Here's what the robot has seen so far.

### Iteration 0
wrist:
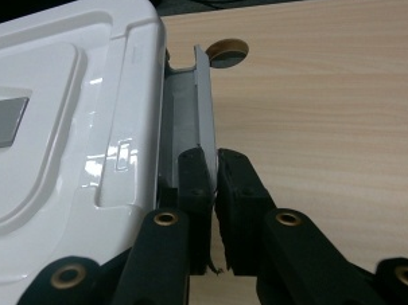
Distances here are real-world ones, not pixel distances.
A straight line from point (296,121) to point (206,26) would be 7.3 inches long.
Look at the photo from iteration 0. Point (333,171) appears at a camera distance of 8.7 inches.
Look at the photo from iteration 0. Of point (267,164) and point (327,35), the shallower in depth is point (267,164).

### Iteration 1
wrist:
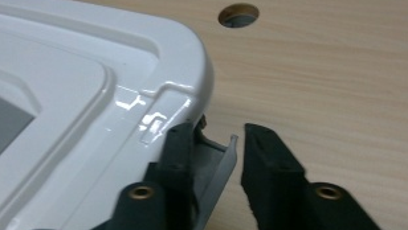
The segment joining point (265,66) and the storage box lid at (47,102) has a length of 8.0 inches.
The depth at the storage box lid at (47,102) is 7.2 inches.
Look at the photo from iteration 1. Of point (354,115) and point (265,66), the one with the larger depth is point (265,66).
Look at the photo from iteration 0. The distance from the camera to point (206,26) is 14.1 inches.

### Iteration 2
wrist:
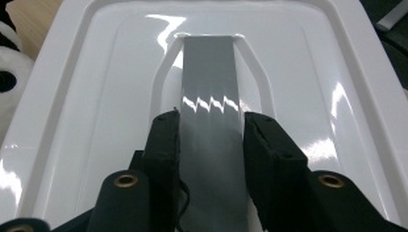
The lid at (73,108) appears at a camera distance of 6.6 inches.
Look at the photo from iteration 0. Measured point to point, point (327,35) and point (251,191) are 11.0 inches apart.

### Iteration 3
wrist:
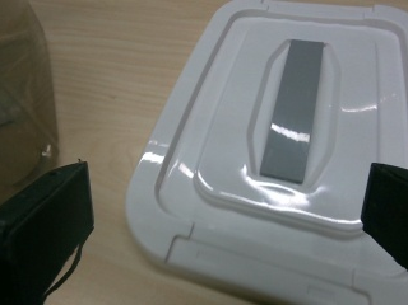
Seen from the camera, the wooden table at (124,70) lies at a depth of 9.2 inches.
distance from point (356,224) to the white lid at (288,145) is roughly 2.2 inches
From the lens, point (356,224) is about 5.7 inches away.

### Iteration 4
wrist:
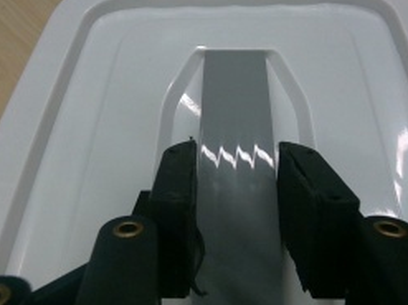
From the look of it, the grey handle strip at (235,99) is 5.0 inches from the camera.
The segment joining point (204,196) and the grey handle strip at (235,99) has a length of 1.7 inches.
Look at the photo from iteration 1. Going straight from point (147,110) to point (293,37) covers 9.1 inches.
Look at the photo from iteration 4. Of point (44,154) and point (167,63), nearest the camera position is point (44,154).
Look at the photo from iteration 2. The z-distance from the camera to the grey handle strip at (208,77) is 6.1 inches.
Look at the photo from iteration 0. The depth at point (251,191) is 3.1 inches.
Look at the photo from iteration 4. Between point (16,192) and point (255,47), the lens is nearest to point (16,192).
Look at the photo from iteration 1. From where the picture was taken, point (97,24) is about 7.7 inches away.
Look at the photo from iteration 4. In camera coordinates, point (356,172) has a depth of 4.3 inches.
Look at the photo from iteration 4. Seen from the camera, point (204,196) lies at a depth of 3.9 inches.
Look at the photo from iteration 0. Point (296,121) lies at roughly 9.9 inches from the camera.
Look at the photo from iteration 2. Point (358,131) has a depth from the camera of 6.3 inches.
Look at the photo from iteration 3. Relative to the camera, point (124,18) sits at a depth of 10.9 inches.
